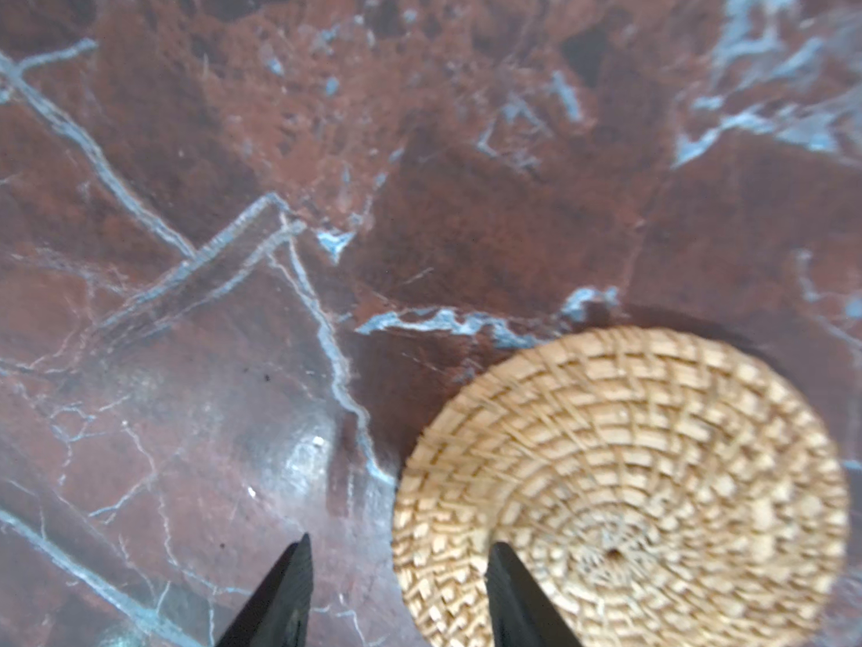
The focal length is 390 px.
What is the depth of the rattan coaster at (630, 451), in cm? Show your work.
Physical span ≈ 10.4 cm
Edges: (394, 511), (847, 507)
Span in pixels = √((847 − 394)² + (511 − 507)²) = 453 px
Depth = focal length × physical span / span in pixels = 390 × 10.4 / 453 = 9.0 cm
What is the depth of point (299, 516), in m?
0.109
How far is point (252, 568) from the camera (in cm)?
11.6
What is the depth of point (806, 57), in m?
0.072
